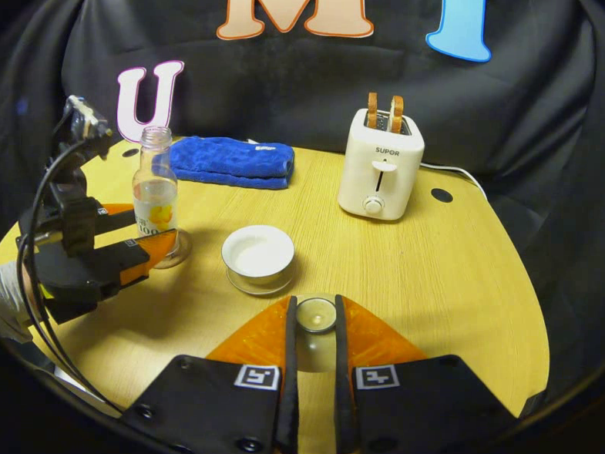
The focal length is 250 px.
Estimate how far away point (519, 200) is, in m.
0.562
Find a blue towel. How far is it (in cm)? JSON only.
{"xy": [209, 159], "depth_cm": 54.2}
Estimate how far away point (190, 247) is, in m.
0.349
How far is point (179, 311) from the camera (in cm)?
24.9
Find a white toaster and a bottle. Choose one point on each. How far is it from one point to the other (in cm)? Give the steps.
White toaster: at (383, 154), depth ≈ 36.6 cm
Bottle: at (153, 179), depth ≈ 23.2 cm
Difference in the image plane ≈ 28.8 cm
Depth difference = 36.6 - 23.2 = 13.4 cm
Total distance = √(difference in the image plane² + depth difference²) = √(28.8² + 13.4²) = 31.8 cm
